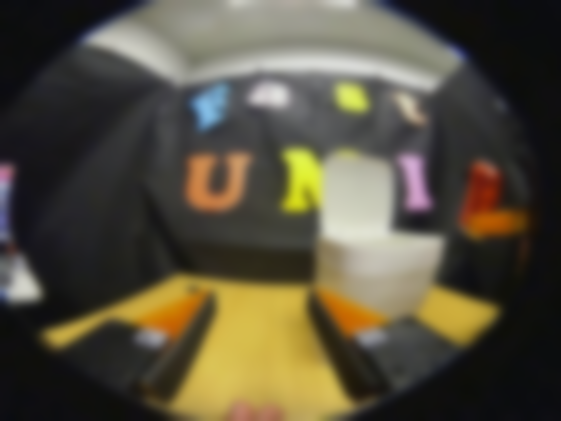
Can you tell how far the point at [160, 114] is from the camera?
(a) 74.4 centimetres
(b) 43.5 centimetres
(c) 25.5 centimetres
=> (a) 74.4 centimetres
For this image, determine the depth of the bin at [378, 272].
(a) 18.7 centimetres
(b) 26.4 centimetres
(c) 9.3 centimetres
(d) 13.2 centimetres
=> (a) 18.7 centimetres
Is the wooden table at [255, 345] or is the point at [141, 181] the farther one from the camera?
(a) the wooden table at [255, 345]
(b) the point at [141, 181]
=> (b) the point at [141, 181]
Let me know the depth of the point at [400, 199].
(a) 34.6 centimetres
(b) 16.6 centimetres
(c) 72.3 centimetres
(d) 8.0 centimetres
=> (c) 72.3 centimetres
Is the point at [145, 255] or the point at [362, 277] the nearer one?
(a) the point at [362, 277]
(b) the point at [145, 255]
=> (a) the point at [362, 277]
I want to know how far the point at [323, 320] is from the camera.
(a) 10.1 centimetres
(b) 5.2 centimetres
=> (a) 10.1 centimetres
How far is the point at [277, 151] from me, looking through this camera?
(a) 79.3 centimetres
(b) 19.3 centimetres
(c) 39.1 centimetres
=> (a) 79.3 centimetres
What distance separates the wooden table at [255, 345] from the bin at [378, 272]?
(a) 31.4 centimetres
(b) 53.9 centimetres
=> (a) 31.4 centimetres
